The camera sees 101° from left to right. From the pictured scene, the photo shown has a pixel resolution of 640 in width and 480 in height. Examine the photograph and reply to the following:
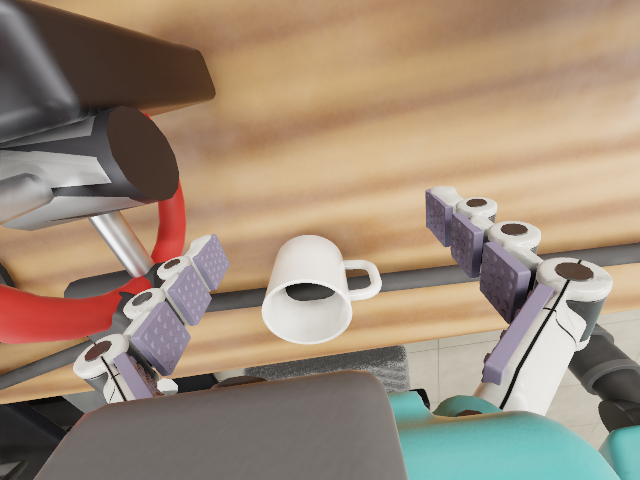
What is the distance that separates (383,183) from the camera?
0.289m

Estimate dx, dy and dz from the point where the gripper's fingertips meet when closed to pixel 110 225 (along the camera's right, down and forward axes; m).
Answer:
(-0.111, -0.002, -0.010)

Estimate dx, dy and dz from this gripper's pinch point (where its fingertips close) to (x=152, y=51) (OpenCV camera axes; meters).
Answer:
(-0.098, -0.104, 0.004)

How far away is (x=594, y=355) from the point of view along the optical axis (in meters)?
0.628

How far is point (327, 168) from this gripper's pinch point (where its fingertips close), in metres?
0.148

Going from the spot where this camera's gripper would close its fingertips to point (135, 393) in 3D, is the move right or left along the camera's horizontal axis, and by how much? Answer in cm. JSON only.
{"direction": "left", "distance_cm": 4.9}

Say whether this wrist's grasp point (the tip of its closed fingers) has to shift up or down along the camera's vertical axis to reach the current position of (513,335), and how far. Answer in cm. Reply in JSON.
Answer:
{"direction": "down", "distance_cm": 2.8}

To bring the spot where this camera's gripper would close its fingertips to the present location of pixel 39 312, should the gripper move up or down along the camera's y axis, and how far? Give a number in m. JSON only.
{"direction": "down", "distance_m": 0.033}

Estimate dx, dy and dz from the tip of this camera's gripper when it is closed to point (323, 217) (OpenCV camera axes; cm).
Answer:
(0.4, -2.0, 15.9)

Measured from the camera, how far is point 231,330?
0.406m

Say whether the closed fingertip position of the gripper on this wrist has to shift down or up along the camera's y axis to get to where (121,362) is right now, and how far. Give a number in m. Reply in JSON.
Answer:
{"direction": "down", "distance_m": 0.043}

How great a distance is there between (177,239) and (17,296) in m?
0.095

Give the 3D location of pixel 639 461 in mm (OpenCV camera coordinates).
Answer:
(535, 371, 442)

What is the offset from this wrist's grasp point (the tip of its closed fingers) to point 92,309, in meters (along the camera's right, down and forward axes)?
(-0.101, 0.037, -0.032)

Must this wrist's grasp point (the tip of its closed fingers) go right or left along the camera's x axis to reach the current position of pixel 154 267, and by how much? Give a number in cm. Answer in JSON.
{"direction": "left", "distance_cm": 9.9}

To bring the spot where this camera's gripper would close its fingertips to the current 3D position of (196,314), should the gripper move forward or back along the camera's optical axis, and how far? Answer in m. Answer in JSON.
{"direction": "back", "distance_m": 0.029}

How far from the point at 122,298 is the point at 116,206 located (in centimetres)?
4.7

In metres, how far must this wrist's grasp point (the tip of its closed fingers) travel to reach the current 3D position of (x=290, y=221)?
0.166

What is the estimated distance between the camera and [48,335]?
0.102 meters

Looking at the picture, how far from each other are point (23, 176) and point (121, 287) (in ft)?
0.212
